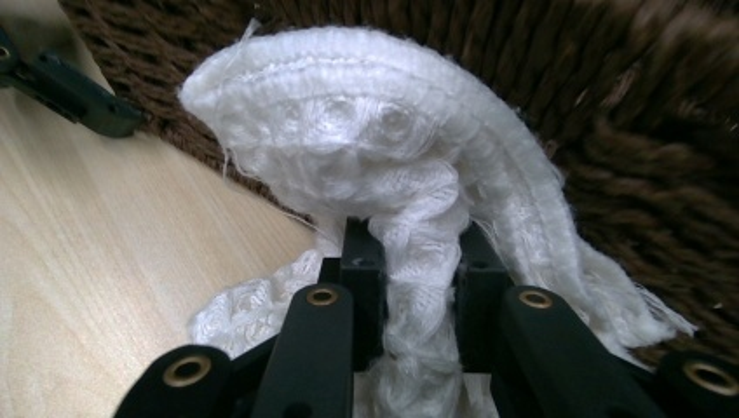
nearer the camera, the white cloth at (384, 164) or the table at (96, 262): white cloth
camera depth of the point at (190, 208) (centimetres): 16.6
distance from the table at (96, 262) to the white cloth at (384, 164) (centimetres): 13.4
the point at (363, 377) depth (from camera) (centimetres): 8.0
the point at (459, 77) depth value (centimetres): 7.1
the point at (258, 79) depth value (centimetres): 7.6
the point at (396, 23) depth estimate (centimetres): 7.0
